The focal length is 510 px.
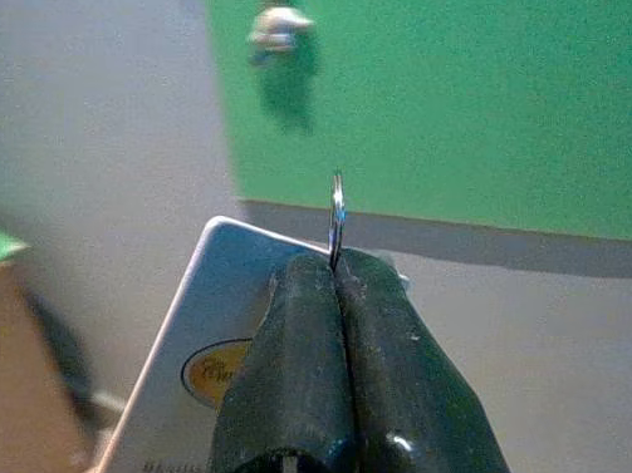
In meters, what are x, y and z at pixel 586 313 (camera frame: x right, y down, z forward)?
(0.262, 0.075, 0.504)

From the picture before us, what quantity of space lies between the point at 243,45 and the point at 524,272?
0.356 metres

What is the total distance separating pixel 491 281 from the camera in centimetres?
53.1

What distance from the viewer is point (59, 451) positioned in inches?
36.12

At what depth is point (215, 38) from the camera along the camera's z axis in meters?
0.506

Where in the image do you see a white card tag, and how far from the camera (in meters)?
[191, 374], 0.110 meters

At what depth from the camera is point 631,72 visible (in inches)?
15.15

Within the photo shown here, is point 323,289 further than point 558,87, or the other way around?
point 558,87

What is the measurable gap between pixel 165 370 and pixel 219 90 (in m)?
0.473

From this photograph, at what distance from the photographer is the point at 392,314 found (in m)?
0.072

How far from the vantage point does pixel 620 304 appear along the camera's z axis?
1.592ft

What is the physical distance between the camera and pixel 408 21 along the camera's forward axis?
42.7cm

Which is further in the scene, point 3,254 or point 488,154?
point 3,254

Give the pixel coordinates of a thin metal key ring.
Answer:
(336, 215)

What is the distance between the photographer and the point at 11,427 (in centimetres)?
83.7

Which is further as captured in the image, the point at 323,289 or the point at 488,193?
the point at 488,193

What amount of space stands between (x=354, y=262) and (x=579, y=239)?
1.453ft

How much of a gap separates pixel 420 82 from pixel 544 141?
115 mm

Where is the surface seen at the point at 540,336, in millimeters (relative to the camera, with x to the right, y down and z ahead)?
(234, 105, 539)
